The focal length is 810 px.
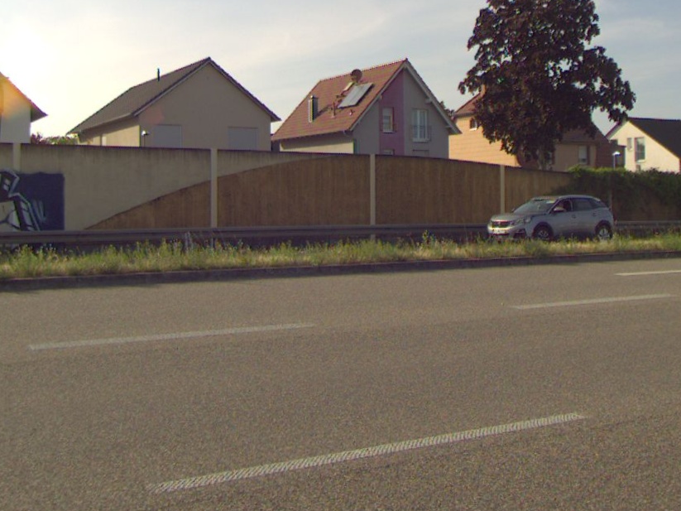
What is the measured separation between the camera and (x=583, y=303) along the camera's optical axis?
10.3m

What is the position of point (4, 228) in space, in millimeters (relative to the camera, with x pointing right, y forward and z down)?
(-8579, 20200, -643)

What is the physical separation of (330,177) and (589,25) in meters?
18.6

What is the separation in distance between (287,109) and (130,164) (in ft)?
129

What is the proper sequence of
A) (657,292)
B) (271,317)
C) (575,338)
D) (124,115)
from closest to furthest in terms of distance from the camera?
(575,338) → (271,317) → (657,292) → (124,115)

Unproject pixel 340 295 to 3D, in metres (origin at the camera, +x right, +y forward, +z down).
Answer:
(-0.01, 10.51, 0.48)

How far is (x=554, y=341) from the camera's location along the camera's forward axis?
26.0 ft

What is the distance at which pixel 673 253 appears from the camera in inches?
675

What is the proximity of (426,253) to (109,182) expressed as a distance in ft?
39.6

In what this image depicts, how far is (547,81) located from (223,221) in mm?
18369

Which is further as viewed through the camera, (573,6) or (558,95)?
(558,95)

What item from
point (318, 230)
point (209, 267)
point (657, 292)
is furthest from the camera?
point (318, 230)

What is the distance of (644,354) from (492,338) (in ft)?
4.24

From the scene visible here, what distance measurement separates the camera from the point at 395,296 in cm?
1060

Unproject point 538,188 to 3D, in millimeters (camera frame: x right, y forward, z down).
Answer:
(7742, 32864, -2576)

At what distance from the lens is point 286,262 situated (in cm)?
1329

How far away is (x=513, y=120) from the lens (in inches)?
1525

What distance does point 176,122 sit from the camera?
46.5m

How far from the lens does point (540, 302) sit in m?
10.3

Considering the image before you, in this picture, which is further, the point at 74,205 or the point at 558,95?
the point at 558,95

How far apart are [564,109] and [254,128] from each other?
63.4 ft

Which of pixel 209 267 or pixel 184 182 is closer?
pixel 209 267

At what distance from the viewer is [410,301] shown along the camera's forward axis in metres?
9.98
